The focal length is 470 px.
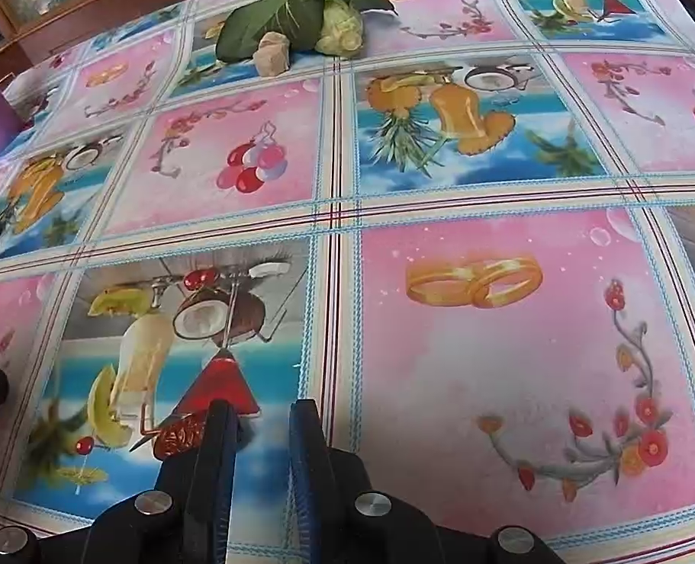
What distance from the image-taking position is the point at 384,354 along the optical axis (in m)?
0.166

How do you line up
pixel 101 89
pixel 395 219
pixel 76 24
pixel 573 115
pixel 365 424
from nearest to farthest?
pixel 365 424
pixel 395 219
pixel 573 115
pixel 101 89
pixel 76 24

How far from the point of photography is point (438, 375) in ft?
0.516

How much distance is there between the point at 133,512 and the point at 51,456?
13.3 centimetres

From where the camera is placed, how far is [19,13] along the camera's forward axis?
989 millimetres

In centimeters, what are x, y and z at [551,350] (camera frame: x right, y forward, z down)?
(7.3, 15.5, 2.3)

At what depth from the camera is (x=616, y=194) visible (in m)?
0.191

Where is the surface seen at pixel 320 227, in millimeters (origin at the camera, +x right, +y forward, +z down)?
(-12, 208, -24)

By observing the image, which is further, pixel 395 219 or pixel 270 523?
pixel 395 219

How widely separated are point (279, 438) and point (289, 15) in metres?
0.289

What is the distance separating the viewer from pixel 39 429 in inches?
6.58

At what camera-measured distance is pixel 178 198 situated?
244 mm

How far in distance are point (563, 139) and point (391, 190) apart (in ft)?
0.323

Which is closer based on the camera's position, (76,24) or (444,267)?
(444,267)

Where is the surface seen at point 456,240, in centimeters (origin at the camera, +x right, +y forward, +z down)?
(4.6, 19.1, -1.7)

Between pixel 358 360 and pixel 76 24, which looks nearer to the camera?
pixel 358 360

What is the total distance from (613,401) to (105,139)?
35.6cm

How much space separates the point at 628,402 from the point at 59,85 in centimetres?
56.1

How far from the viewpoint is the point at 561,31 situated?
292mm

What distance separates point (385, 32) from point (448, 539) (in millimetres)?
345

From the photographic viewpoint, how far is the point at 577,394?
0.470 ft

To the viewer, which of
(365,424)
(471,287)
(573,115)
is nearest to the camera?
(365,424)

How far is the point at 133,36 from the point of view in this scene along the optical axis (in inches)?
16.21
